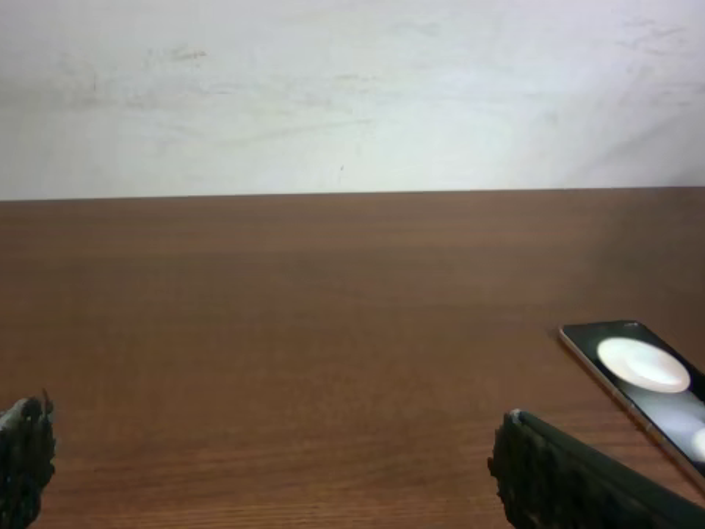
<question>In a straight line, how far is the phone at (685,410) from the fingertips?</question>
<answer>13.6 inches</answer>
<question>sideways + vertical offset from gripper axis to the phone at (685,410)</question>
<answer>10.4 inches right, 5.9 inches down</answer>
